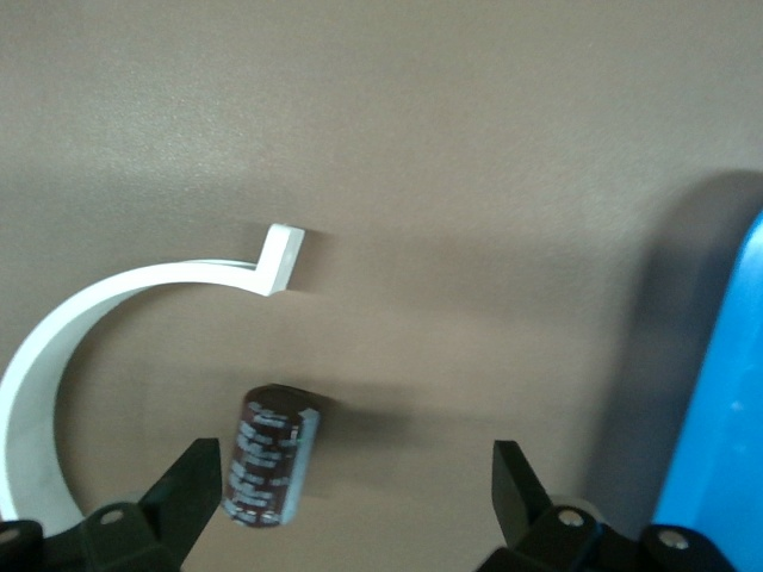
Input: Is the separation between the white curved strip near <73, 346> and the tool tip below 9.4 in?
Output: yep
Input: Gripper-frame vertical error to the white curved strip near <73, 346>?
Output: up 1.5 in
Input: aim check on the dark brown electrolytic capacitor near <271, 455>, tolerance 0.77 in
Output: nope
